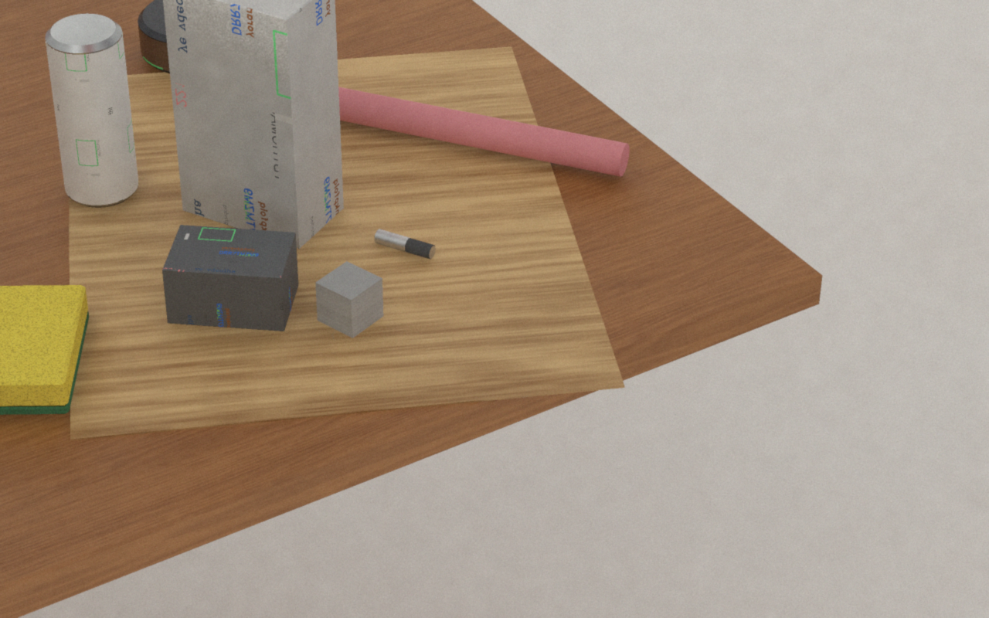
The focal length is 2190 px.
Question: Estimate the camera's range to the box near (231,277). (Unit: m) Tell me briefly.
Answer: Approximately 1.44 m.

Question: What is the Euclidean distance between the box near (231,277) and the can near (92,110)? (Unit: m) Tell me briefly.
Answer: ~0.18 m

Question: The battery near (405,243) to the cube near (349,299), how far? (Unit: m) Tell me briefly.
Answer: Roughly 0.11 m in a straight line.

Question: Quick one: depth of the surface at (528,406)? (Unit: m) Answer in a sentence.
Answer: I'd estimate 1.43 m.

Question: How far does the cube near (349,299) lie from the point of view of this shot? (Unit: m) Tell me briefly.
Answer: 1.44 m from the camera.

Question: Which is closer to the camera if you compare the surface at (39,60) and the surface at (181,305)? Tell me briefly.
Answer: the surface at (181,305)

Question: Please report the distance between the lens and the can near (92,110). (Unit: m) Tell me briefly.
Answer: Roughly 1.53 m.

